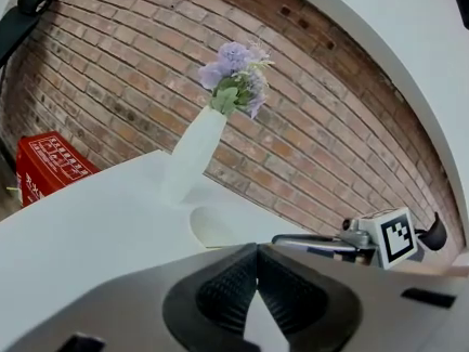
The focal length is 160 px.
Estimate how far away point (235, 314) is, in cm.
7.4
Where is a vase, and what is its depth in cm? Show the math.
Pixel: (190, 158)
Edges: (174, 148), (207, 164)
Apparent span = sqrt((207 - 174)^2 + (164 - 148)^2) = 37 px
True span ≈ 7.3 cm
Distance = focal length * true span / apparent span = 160 * 7.3 / 37 = 31.6 cm
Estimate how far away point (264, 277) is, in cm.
9.7
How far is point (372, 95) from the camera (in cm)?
53.7
